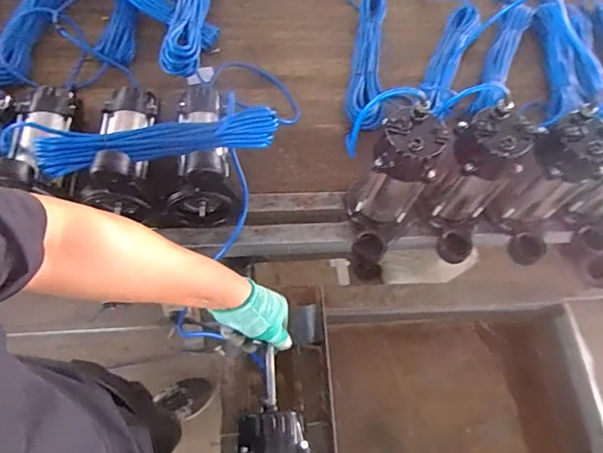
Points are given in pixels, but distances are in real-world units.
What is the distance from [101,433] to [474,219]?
0.654 meters

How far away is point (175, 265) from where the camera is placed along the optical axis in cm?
50.3

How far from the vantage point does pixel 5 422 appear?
27.2 centimetres

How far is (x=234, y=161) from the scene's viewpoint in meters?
0.779

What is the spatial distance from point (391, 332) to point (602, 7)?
2.894 ft

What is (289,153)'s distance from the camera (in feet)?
2.834

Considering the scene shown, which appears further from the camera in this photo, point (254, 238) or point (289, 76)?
point (289, 76)

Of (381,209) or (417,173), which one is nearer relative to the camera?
(417,173)

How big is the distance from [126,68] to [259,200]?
38.0 centimetres

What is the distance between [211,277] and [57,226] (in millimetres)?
177

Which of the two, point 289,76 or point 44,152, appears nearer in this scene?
point 44,152

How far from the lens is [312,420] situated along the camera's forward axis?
673mm

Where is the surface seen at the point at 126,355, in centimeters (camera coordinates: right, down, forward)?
(-53.1, 39.2, 139.8)

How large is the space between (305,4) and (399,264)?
33.65 inches

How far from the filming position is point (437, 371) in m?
0.825

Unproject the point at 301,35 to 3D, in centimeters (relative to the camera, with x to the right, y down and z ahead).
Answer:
(0.0, -41.8, 99.1)

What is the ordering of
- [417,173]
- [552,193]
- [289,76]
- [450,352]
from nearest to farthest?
1. [417,173]
2. [552,193]
3. [450,352]
4. [289,76]

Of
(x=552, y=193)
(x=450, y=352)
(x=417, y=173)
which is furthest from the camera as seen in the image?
(x=450, y=352)

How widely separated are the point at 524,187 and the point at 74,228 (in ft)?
2.209

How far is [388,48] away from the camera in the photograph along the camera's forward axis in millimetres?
1043

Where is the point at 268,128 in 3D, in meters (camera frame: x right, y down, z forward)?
(-0.052, -0.153, 0.713)

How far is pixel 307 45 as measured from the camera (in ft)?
3.224

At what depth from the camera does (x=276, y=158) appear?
85.7 centimetres
